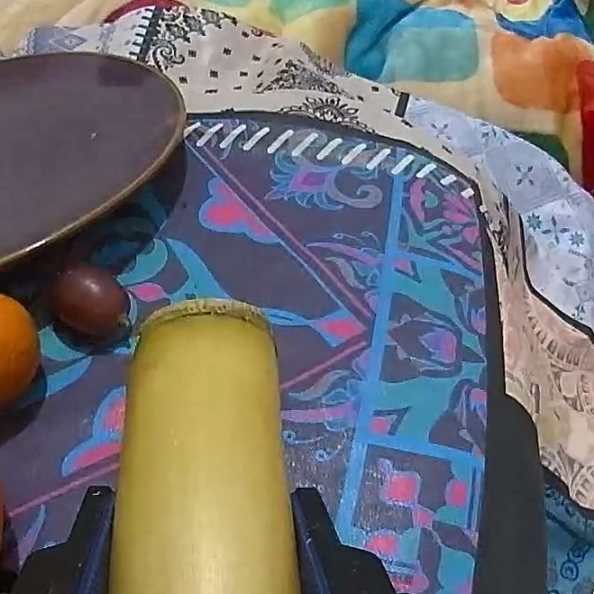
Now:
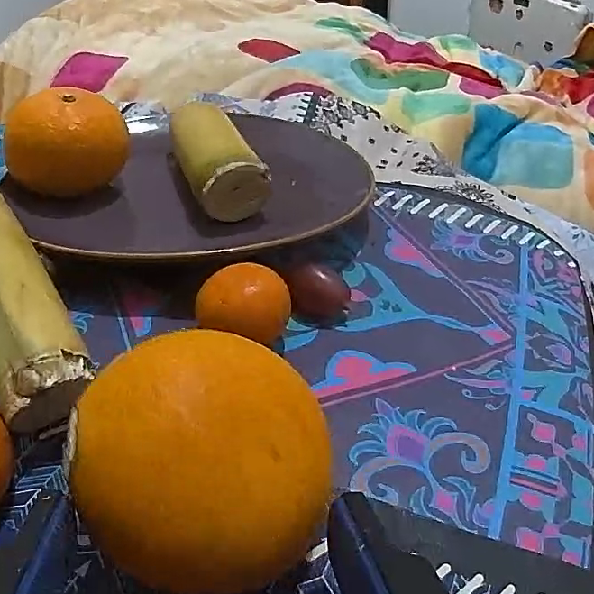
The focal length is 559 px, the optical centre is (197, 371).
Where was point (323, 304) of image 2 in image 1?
[91, 322]
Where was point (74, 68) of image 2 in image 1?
out of view
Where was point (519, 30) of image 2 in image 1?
out of view
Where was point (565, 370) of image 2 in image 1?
[445, 373]
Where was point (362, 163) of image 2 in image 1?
[174, 99]
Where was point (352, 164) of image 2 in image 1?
[160, 103]
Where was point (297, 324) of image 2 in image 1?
[66, 351]
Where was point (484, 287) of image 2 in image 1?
[334, 250]
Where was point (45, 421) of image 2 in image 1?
out of view
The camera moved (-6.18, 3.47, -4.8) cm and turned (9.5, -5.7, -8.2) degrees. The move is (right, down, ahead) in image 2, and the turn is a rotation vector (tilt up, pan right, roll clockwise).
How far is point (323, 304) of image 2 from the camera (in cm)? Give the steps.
Same point in image 1: (91, 322)
Lens distortion: small
Corrected for the turn = (91, 322) rotated by (-9.5, 5.7, 8.2) degrees = (149, 404)
Disparity in x = 149 - 323 = -174 px
Pixels from centre = 149 - 197 = -48 px
Depth = (focal length · move right - pixels from centre · move ahead) / disparity = (559 · (-6.18) - (-48) · (-4.8)) / (-174) = (-3454.62 - 230.4) / (-174) = -3685.02 / (-174) = 21.2 cm
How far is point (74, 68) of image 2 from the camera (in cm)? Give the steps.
Same point in image 1: out of view, so can't triangulate
Estimated depth ≈ 61.8 cm
